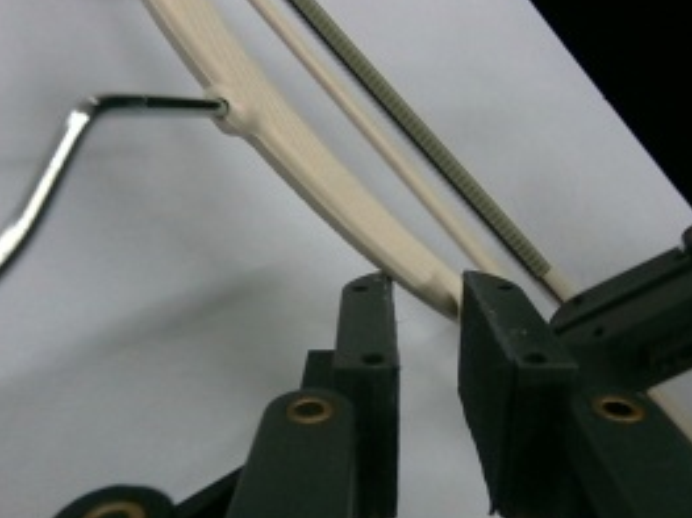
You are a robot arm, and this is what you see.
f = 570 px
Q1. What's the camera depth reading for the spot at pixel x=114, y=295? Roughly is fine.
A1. 0.11 m.

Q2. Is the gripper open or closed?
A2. Open

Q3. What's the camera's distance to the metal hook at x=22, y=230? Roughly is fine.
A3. The camera is 0.11 m from the metal hook at x=22, y=230.

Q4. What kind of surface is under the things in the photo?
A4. A plain, pale grey or white surface

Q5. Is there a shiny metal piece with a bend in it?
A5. Yes, there is a shiny bent metal piece on the left.

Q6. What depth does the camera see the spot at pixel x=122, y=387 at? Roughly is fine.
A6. It's 0.10 m away.

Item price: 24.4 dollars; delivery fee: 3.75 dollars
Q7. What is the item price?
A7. 24.4 dollars

